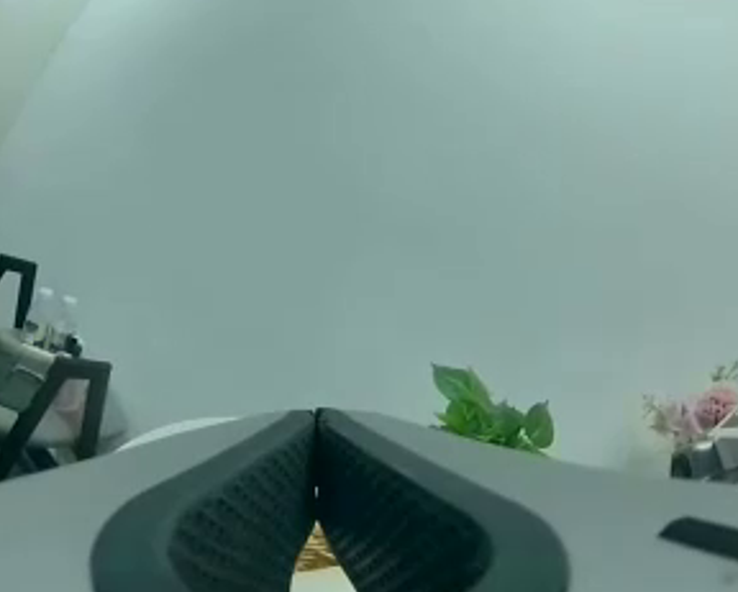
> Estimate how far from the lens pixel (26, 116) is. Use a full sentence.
In this image, the depth of pixel (26, 116) is roughly 1.336 m.
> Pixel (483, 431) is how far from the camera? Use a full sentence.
Pixel (483, 431) is at a depth of 0.455 m.
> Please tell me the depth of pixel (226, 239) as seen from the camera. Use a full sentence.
Pixel (226, 239) lies at roughly 0.870 m from the camera.
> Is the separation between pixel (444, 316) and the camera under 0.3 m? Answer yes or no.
No
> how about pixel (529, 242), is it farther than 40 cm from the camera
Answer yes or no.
Yes
